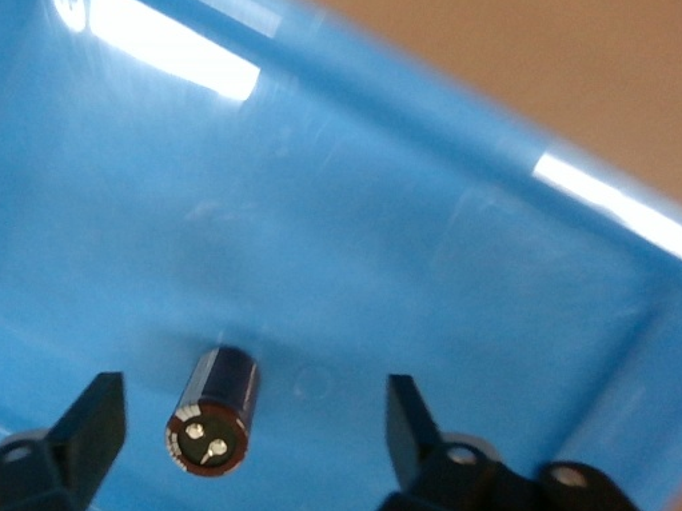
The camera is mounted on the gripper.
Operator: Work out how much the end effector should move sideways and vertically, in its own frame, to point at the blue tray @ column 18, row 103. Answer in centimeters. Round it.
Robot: It's 10 cm left and 10 cm up in the gripper's frame.
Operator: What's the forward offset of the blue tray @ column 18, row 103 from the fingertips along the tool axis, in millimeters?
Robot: Roughly 51 mm.
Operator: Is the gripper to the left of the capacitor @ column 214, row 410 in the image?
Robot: no
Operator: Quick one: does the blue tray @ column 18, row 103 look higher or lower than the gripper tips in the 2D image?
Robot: In the 2D image, the blue tray @ column 18, row 103 appears higher than the gripper tips.
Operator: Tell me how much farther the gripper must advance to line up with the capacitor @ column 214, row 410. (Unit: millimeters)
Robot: Still 10 mm.
